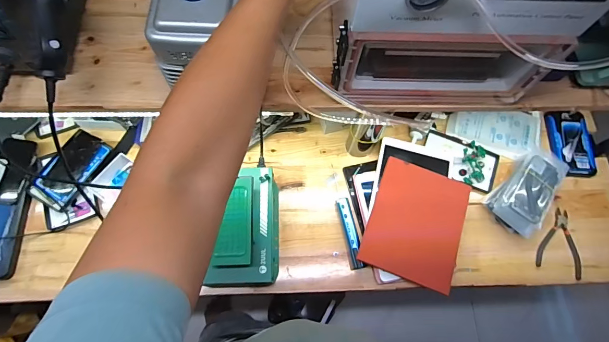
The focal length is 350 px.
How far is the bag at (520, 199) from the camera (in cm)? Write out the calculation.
Opposite edges: (555, 156), (503, 225)
True span ≈ 19.9 cm
Span in pixels = √((555 - 503)² + (225 - 156)²) = 86 px
Depth = focal length · true span / span in pixels = 350 · 19.9 / 86 = 81.0 cm
